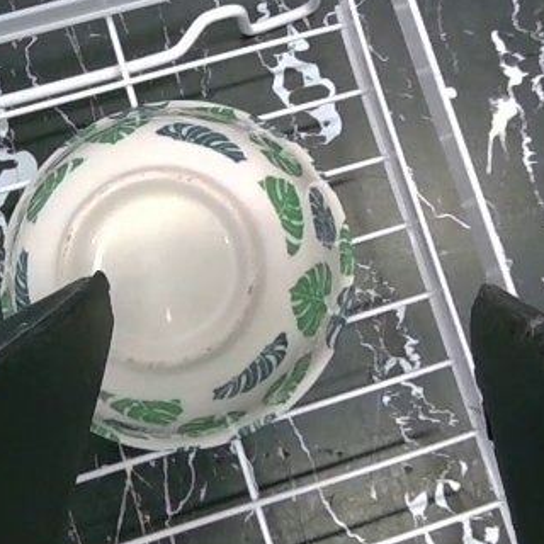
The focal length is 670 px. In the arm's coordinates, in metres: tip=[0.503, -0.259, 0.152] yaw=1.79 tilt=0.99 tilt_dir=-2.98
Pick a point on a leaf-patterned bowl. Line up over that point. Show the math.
Leaf-patterned bowl: pixel (215, 230)
Where the gripper would land: (277, 296)
Gap right in the image ~ -0.017 m
Gap up in the image ~ 0.018 m
Image right, in the arm's axes = (cos(yaw), sin(yaw)) = (cos(1.79), sin(1.79)) = (-0.217, 0.976)
Image up, in the arm's axes = (-sin(yaw), cos(yaw)) = (-0.976, -0.217)
Move = gap right * image right + gap up * image up = -0.017 * (-0.217, 0.976) + 0.018 * (-0.976, -0.217) = (-0.014, -0.020) m
Goal = tip + move = (0.503, -0.259) + (-0.014, -0.020) = (0.489, -0.279) m
Length of the move = sqrt((-0.014)**2 + (-0.020)**2) = 0.024 m
Already lined up (within 0.02 m)? 0.024 >= 0.02, so no
